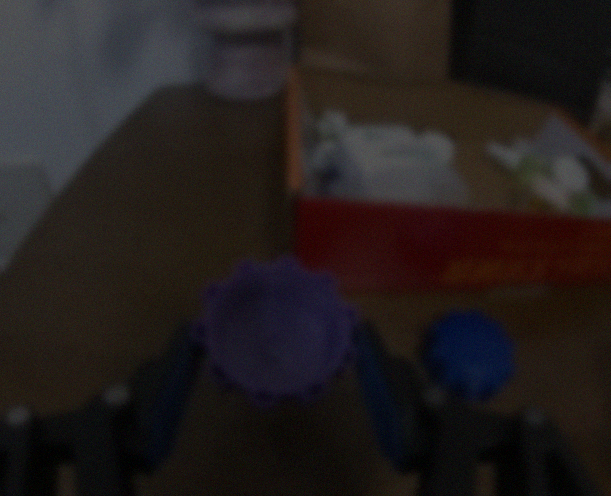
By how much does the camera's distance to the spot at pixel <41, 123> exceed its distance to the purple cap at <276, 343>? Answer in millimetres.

406 mm

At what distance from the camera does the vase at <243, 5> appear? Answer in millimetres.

317 mm

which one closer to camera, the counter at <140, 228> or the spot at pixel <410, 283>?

the spot at pixel <410, 283>

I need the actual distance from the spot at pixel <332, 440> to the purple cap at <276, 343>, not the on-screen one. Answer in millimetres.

64 mm

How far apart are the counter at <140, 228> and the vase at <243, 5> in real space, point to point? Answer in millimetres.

272 mm

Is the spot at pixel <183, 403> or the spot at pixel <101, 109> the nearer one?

the spot at pixel <183, 403>

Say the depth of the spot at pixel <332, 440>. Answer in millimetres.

142 mm

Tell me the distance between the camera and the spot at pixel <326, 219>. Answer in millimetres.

160 mm

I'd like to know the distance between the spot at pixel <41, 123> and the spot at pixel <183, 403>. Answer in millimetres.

717 mm

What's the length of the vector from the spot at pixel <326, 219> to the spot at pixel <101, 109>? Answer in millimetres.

563 mm

